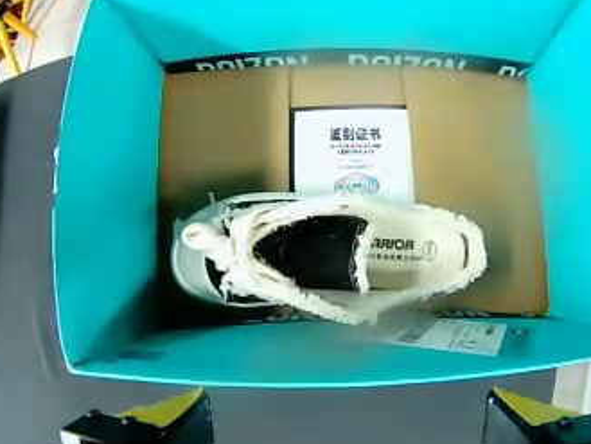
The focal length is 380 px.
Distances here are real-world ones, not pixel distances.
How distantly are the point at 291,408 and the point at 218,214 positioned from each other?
0.197m

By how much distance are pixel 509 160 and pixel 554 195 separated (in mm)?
57

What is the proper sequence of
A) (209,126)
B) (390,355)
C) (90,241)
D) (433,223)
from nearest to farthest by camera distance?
(390,355), (90,241), (433,223), (209,126)

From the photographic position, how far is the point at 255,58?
0.357 metres

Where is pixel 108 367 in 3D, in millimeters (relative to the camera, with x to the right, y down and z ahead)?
(-129, 92, 218)

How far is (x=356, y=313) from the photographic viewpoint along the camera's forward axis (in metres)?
0.237

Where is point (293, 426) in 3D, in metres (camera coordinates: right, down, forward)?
(-0.007, 0.200, 0.334)

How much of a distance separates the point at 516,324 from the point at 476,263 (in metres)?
0.061

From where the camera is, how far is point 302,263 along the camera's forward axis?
0.276 m

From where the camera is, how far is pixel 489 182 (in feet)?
1.079

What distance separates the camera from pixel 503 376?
311 mm

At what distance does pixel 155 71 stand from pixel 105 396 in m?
0.358

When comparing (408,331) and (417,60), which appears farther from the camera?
(417,60)

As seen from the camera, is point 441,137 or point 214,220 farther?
point 441,137

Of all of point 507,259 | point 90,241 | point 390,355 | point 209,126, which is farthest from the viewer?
point 209,126

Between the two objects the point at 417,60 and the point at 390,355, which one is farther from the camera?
the point at 417,60

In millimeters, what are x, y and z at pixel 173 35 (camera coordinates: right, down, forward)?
(-120, -178, 315)

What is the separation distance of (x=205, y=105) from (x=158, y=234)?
0.139 metres

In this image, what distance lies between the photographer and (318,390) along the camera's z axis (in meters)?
0.334

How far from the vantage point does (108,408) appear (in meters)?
0.362

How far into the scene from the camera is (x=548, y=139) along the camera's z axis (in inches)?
11.86

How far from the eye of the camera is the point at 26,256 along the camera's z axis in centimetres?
39.6

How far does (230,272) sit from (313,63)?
224mm
